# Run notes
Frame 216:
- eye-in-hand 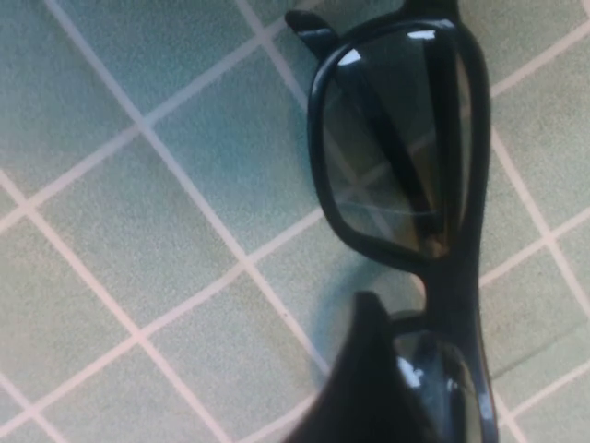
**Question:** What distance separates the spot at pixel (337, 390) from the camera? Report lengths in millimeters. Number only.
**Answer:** 79

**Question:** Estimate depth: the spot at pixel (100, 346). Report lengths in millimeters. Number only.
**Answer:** 176

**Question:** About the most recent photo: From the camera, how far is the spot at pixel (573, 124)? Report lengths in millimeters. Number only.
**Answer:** 178

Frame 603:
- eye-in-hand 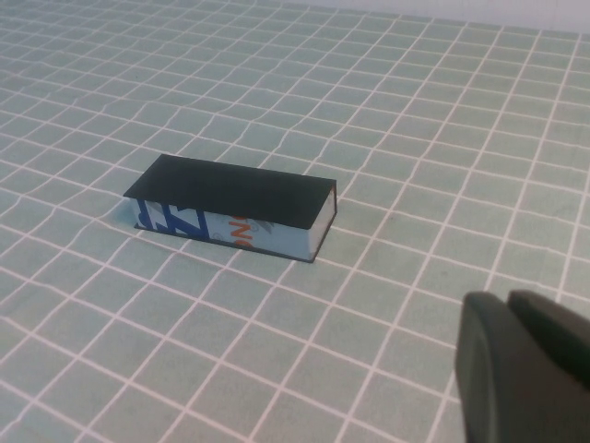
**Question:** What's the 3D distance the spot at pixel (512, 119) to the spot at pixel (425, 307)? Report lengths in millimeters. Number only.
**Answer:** 303

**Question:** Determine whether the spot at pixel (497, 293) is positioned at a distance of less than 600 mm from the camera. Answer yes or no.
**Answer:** Yes.

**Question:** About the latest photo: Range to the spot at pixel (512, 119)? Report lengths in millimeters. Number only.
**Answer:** 624

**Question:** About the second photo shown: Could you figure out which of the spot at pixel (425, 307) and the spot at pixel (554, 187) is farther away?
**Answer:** spot at pixel (554, 187)

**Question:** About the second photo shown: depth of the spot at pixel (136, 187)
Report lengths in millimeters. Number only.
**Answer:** 501

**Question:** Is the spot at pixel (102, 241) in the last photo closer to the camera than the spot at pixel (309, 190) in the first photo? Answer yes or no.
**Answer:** No.

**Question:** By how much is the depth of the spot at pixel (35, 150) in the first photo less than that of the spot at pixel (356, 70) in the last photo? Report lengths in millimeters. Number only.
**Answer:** 597

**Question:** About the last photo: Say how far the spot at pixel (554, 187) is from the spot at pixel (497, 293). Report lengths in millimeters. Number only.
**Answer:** 156

